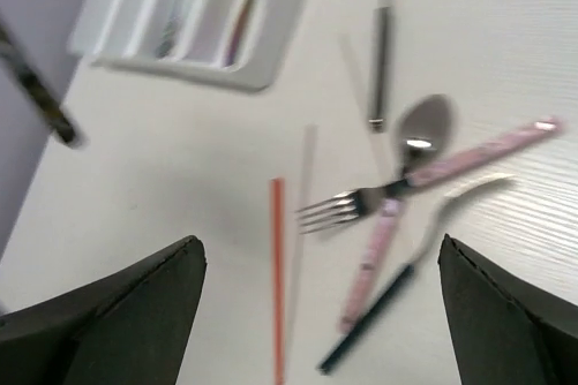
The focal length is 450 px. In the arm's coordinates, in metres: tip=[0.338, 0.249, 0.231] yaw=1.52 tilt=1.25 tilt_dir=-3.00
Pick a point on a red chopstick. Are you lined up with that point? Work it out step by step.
Red chopstick: at (277, 185)
Going straight down, the gripper lands at: (476, 300)
Offset right in the image ≈ -0.179 m
Offset up in the image ≈ 0.116 m
Image right, in the arm's axes = (cos(yaw), sin(yaw)) = (cos(1.52), sin(1.52)) = (0.051, 0.999)
Image up, in the arm's axes = (-sin(yaw), cos(yaw)) = (-0.999, 0.051)
Move = offset right × image right + offset up × image up = -0.179 × (0.051, 0.999) + 0.116 × (-0.999, 0.051) = (-0.125, -0.173) m
Target = tip + move = (0.338, 0.249) + (-0.125, -0.173) = (0.213, 0.076) m
Length of the move = √((-0.125)² + (-0.173)²) = 0.213 m
Lined up (within 0.02 m)? 0.213 ≥ 0.02, so no
